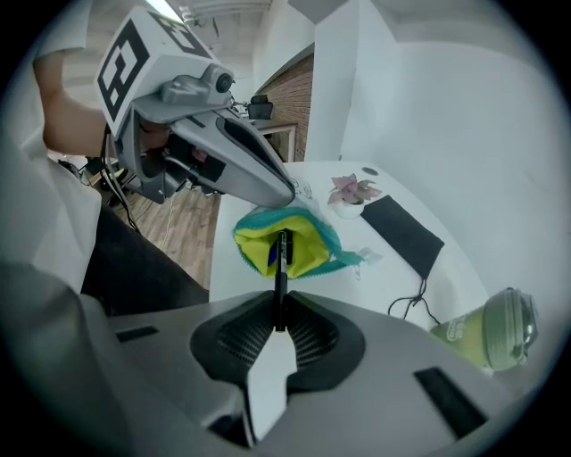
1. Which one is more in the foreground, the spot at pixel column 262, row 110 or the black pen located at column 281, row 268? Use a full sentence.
Looking at the spot at pixel column 262, row 110 and the black pen located at column 281, row 268, what sits nearer the lens is the black pen located at column 281, row 268.
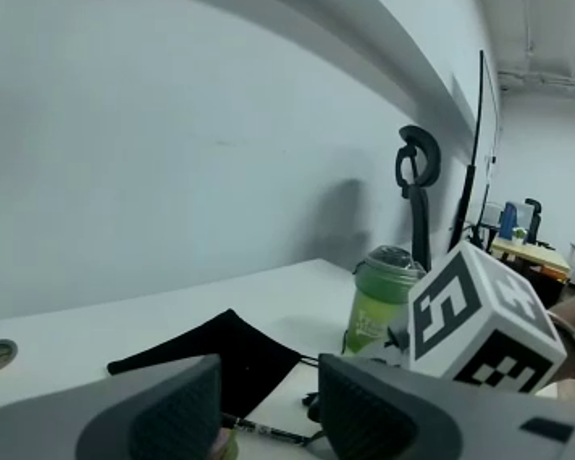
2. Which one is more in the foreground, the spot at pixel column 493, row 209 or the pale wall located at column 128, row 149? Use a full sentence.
Looking at the spot at pixel column 493, row 209 and the pale wall located at column 128, row 149, what sits nearer the lens is the pale wall located at column 128, row 149.
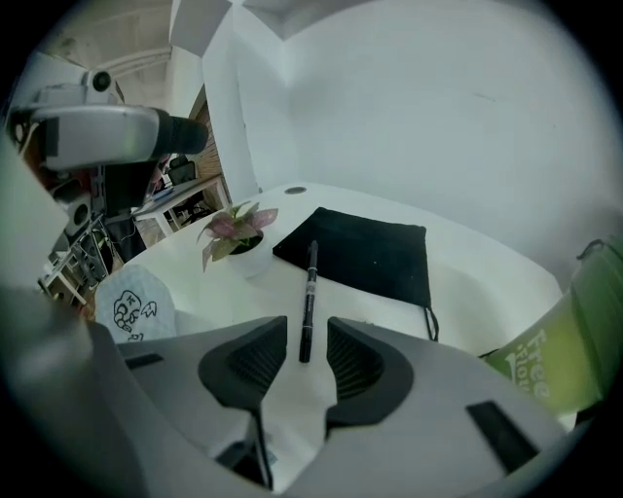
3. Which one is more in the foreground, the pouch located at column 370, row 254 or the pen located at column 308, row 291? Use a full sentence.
Looking at the pouch located at column 370, row 254 and the pen located at column 308, row 291, what sits nearer the lens is the pen.
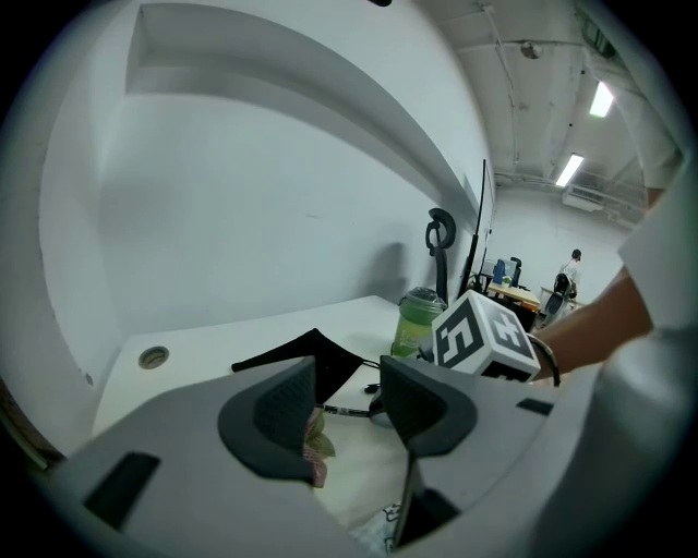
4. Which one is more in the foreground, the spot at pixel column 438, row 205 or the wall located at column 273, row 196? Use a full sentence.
Looking at the spot at pixel column 438, row 205 and the wall located at column 273, row 196, what sits nearer the lens is the wall located at column 273, row 196.
